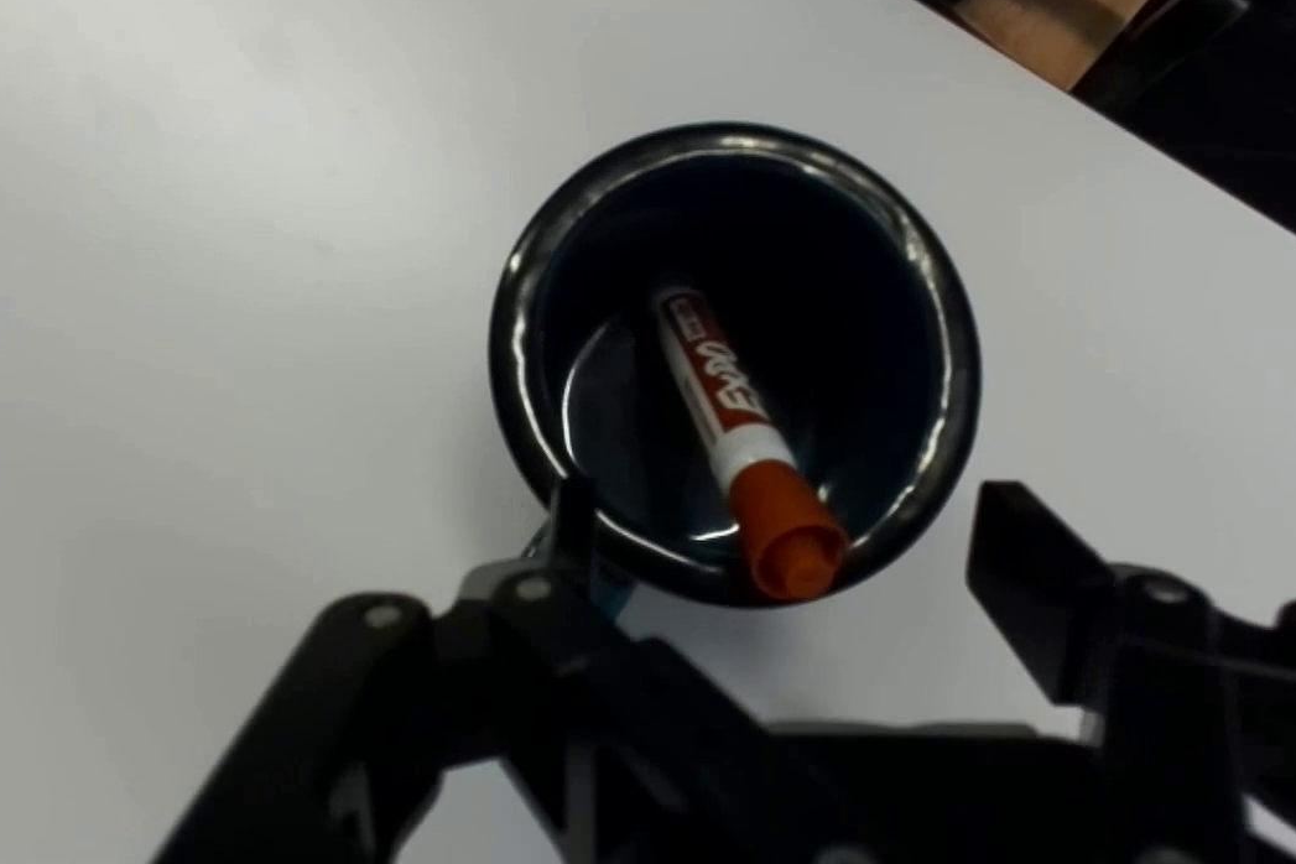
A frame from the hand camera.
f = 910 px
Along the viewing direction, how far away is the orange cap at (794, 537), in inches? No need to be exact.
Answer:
7 in
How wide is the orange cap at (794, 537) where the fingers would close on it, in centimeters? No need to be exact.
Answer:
2 cm
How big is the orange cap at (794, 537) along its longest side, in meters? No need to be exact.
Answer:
0.03 m
